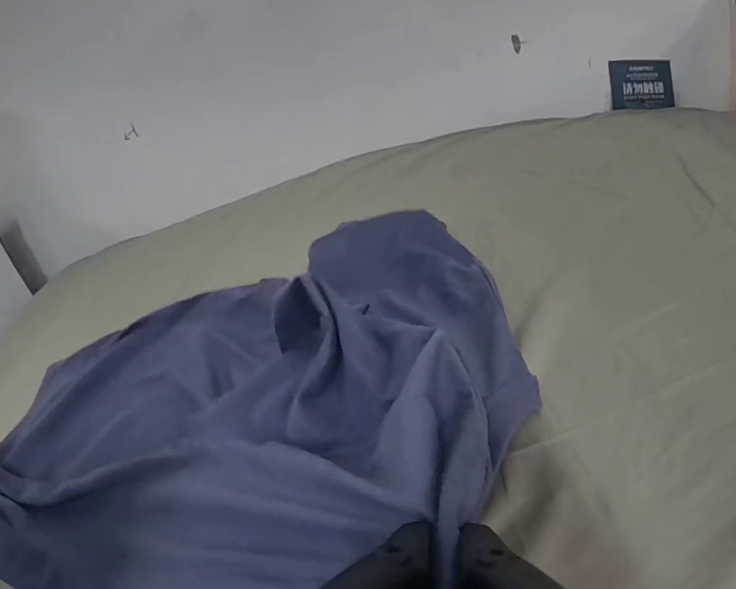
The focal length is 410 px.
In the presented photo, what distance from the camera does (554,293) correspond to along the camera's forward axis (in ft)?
1.001

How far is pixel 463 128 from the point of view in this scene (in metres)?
0.910

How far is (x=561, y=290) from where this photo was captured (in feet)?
0.996

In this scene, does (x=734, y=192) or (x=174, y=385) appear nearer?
(x=174, y=385)

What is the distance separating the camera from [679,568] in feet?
0.398

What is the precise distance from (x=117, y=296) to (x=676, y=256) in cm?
81.7

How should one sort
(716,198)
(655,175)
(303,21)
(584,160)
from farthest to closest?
(303,21) → (584,160) → (655,175) → (716,198)

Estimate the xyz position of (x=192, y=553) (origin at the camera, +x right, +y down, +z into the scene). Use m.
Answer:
(-0.095, 0.124, 0.172)

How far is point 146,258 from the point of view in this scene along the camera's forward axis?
80.0cm

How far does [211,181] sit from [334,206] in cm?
55.7

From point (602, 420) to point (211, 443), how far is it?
22.2cm

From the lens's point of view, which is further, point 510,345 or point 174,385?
point 174,385

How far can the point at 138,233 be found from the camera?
1.121 metres

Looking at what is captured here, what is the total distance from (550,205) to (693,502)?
14.05 inches

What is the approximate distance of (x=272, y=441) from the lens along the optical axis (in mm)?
198

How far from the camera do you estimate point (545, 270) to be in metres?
0.332

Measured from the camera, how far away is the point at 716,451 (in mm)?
156

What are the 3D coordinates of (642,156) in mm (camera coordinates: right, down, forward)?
(383, -216, 490)

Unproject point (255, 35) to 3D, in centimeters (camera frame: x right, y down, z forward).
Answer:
(-28.2, -59.4, 83.0)

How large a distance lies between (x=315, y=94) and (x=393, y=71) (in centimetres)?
18.3

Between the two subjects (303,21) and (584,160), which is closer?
(584,160)

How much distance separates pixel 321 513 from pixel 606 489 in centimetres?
14.3

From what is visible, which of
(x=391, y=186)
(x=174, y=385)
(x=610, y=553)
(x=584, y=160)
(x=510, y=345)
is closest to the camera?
(x=610, y=553)
